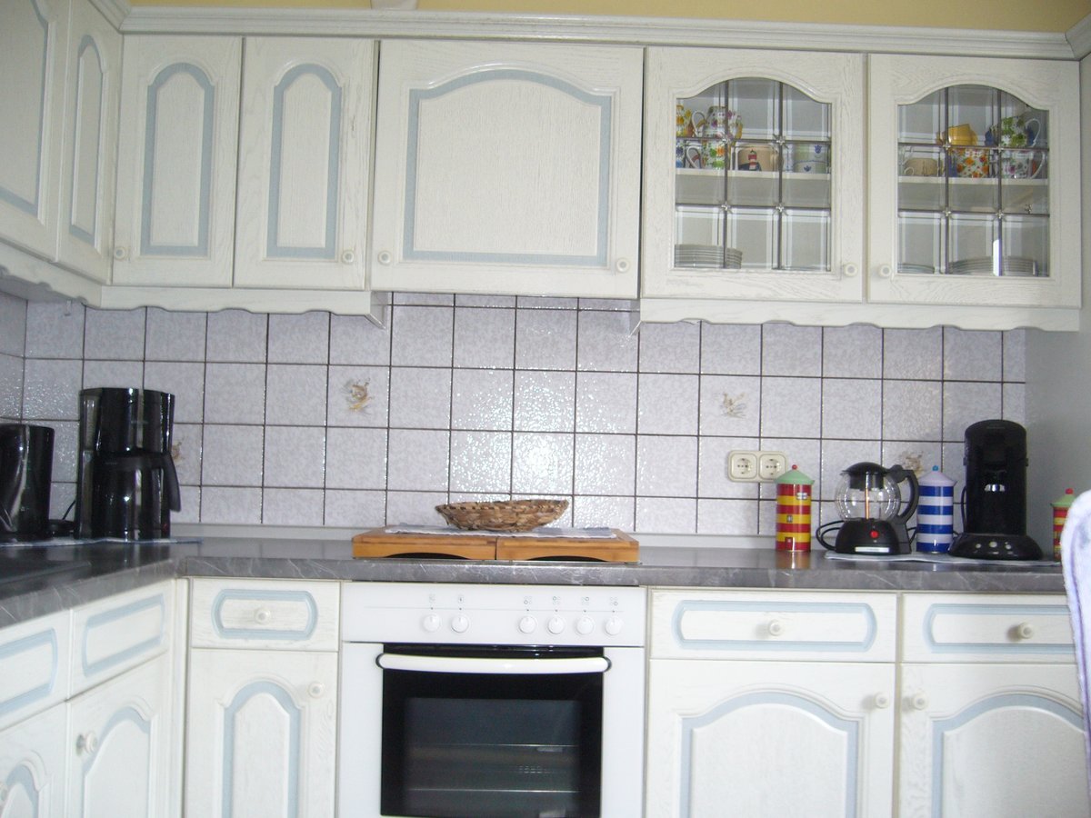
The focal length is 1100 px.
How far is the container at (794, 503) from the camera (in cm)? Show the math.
Edge pixels: (795, 464), (792, 551)
Actual size: about 20.9 cm
Size in the image = sqrt((795 - 792)^2 + (551 - 464)^2) = 87 px
Depth = focal length * actual size / size in the image = 1100 * 20.9 / 87 = 264.3 cm
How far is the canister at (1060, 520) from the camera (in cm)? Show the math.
Edge pixels: (1071, 488), (1054, 559)
Actual size: about 16.6 cm
Size in the image = sqrt((1071 - 1054)^2 + (559 - 488)^2) = 73 px
Depth = focal length * actual size / size in the image = 1100 * 16.6 / 73 = 250.1 cm
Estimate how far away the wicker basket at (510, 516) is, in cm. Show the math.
Edge pixels: (436, 510), (566, 510)
Actual size: about 29.1 cm
Size in the image = 566 - 436 = 130 px
Depth = focal length * actual size / size in the image = 1100 * 29.1 / 130 = 246.2 cm
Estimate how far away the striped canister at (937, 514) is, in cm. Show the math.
Edge pixels: (935, 466), (934, 553)
Actual size: about 20.3 cm
Size in the image = sqrt((935 - 934)^2 + (553 - 466)^2) = 87 px
Depth = focal length * actual size / size in the image = 1100 * 20.3 / 87 = 256.7 cm
